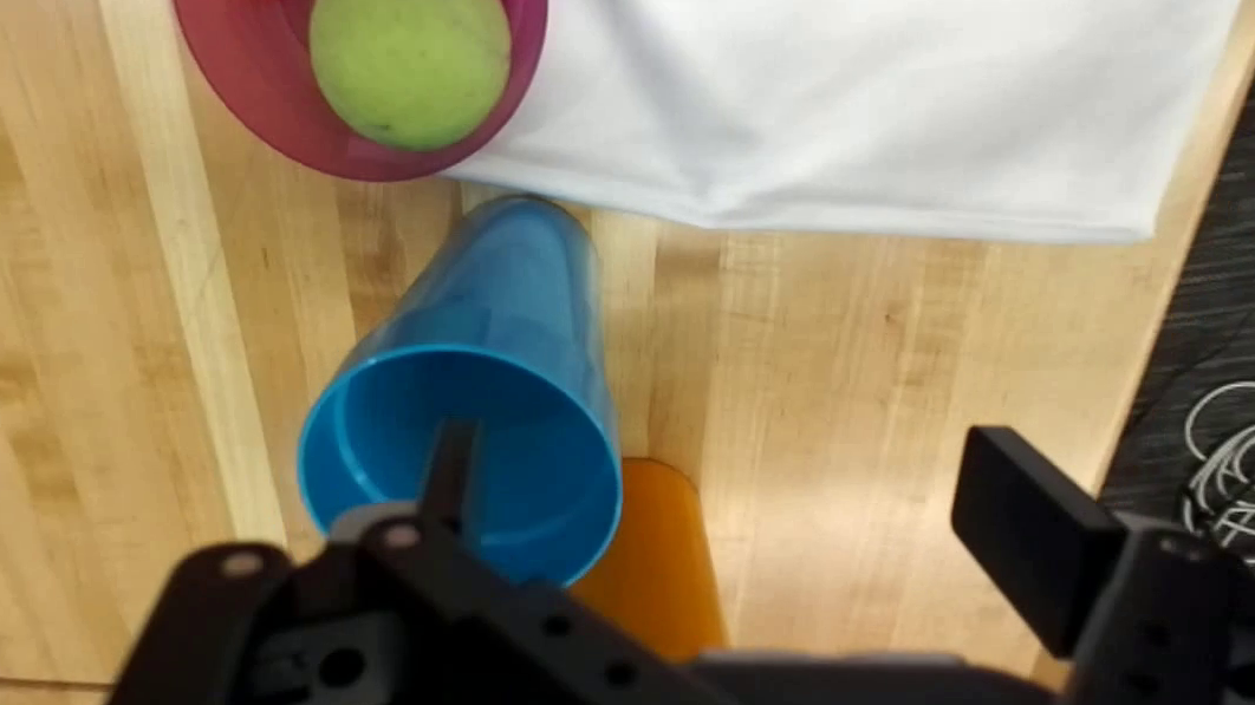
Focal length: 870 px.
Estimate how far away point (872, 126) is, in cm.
32.2
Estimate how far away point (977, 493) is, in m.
0.153
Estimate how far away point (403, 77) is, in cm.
26.0
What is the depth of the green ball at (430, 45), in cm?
26.7
